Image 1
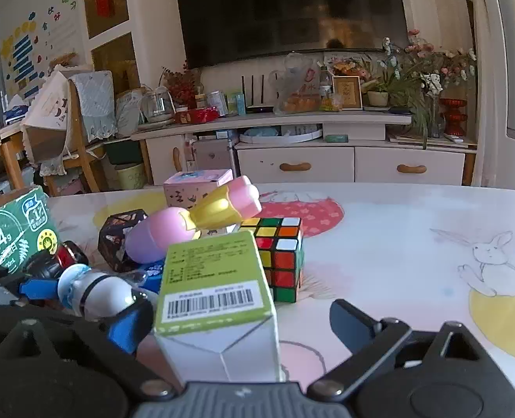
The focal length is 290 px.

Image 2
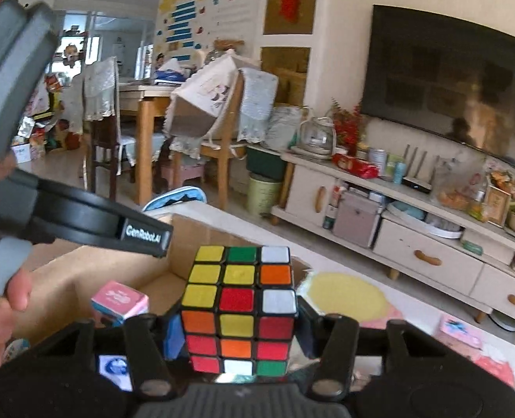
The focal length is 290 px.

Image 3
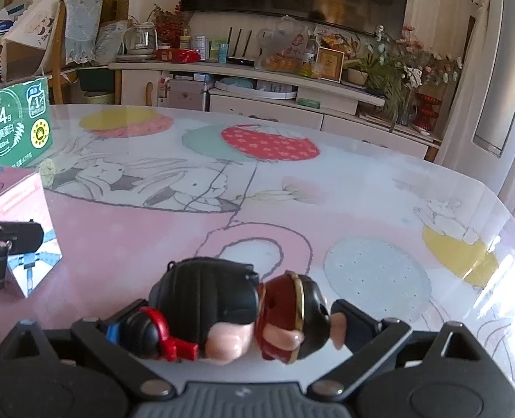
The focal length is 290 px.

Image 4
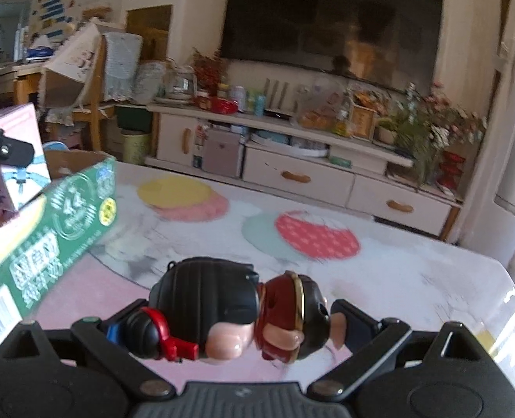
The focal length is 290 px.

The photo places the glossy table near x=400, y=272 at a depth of 38.5 centimetres.
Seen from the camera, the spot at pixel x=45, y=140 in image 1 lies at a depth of 132.7 centimetres.
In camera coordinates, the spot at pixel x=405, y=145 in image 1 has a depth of 113.6 centimetres.
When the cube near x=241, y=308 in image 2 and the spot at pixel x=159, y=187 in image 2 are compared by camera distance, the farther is the spot at pixel x=159, y=187 in image 2.
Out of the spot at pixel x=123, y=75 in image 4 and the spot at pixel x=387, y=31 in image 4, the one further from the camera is the spot at pixel x=123, y=75 in image 4.
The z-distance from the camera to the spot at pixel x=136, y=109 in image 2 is 152.4 centimetres.
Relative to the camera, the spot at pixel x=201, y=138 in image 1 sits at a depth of 138.4 centimetres.
